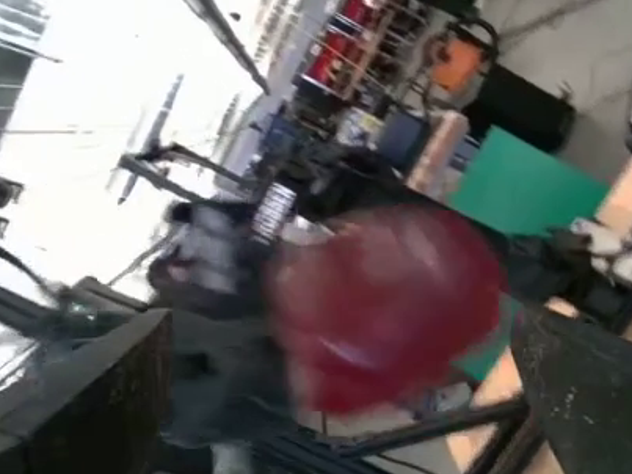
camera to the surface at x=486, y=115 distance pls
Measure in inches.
114.0 inches
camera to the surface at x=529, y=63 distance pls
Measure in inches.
150.6 inches
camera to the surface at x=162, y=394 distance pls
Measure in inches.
3.7 inches
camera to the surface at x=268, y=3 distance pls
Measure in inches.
187.8 inches
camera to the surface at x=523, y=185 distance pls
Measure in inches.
71.1 inches
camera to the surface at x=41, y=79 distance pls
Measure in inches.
127.2 inches
